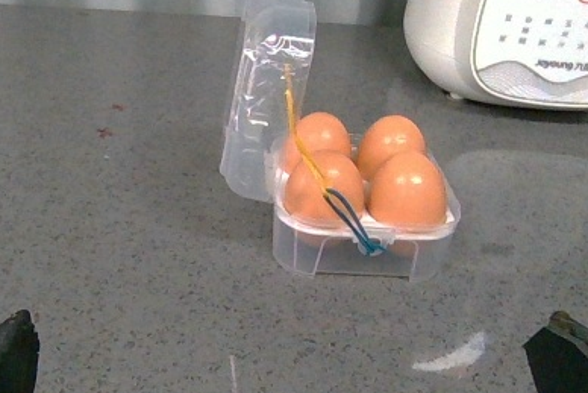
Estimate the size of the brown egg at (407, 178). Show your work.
Real size ~ 4.1 cm
Opposite edges: (407, 152), (407, 226)
Size in pixels = 226 - 152 = 74 px
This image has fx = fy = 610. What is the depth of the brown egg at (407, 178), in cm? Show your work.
Depth = focal length * real size / size in pixels = 610 * 4.1 / 74 = 33.8 cm
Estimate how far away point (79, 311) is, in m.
0.297
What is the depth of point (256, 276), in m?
0.326
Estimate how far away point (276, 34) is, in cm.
26.9
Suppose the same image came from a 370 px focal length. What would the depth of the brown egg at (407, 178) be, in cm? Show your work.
Depth = focal length * real size / size in pixels = 370 * 4.1 / 74 = 20.5 cm
